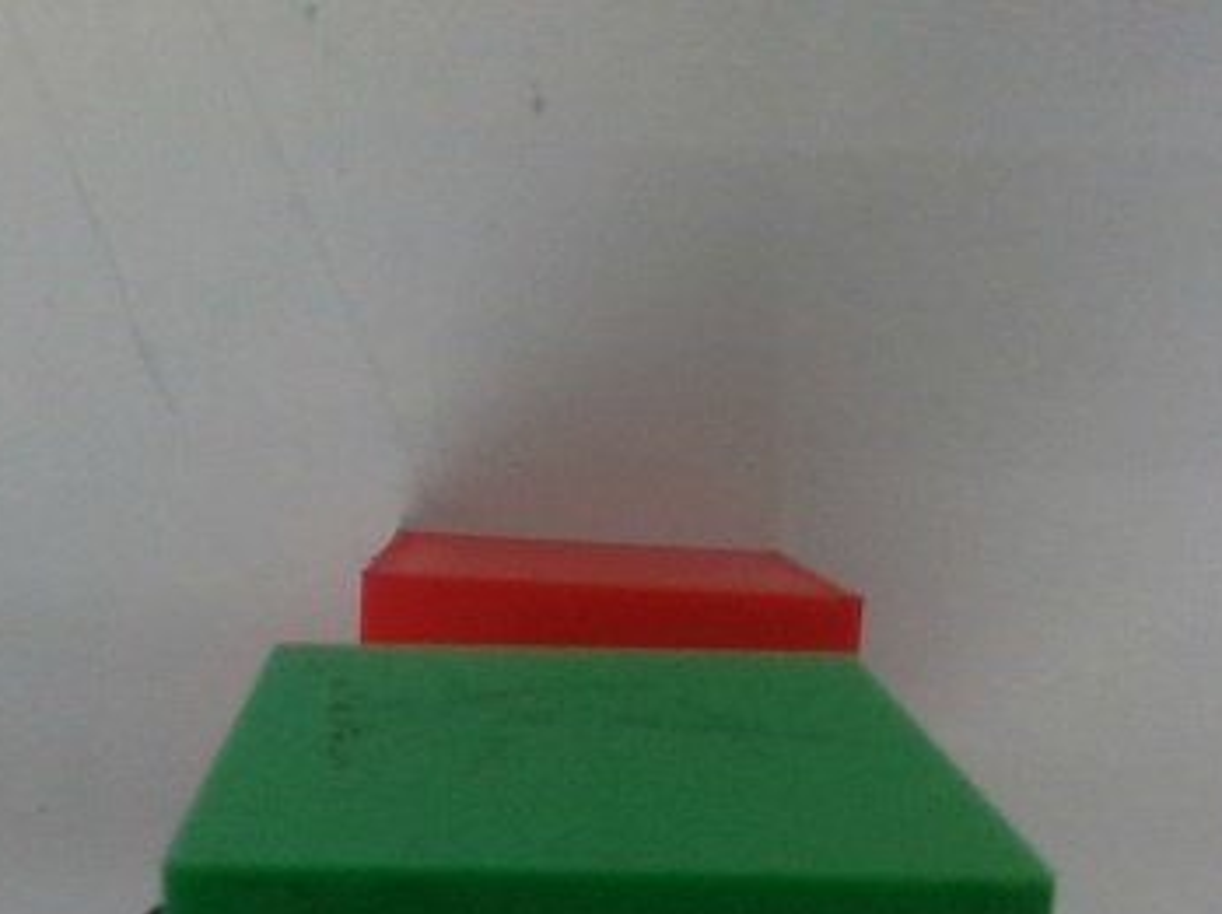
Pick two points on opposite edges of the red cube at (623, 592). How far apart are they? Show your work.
Real size ~ 5.8 cm
Edges: (363, 585), (860, 599)
Size in pixels = sqrt((860 - 363)**2 + (599 - 585)**2) = 497 px
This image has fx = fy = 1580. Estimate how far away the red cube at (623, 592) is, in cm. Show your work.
Distance from the camera = focal length * real size / size in pixels = 1580 * 5.8 / 497 = 18.4 cm
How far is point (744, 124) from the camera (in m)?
0.196
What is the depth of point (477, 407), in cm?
20.2
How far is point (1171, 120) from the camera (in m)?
0.195
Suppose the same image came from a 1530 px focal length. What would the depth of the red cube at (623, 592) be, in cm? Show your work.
Distance from the camera = focal length * real size / size in pixels = 1530 * 5.8 / 497 = 17.9 cm
